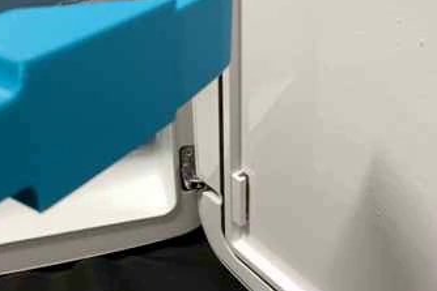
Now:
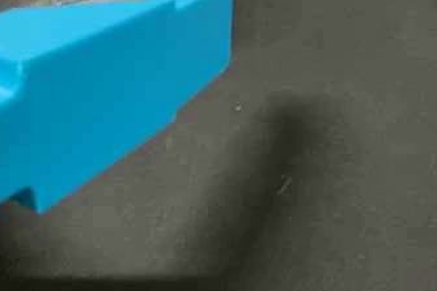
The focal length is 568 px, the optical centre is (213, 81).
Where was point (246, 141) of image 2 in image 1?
out of view
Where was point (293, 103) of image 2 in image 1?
out of view
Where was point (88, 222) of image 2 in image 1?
out of view
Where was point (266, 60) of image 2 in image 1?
out of view
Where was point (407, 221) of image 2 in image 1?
out of view
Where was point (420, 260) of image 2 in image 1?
out of view
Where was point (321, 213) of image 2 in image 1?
out of view
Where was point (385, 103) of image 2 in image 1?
out of view
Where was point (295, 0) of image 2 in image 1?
out of view
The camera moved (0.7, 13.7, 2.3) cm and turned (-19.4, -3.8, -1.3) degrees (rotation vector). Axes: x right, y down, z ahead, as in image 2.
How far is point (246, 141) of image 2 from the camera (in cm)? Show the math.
Same point in image 1: out of view, so can't triangulate
Estimated depth: about 22.0 cm
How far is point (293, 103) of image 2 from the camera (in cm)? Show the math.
Same point in image 1: out of view, so can't triangulate
Estimated depth: about 23.0 cm
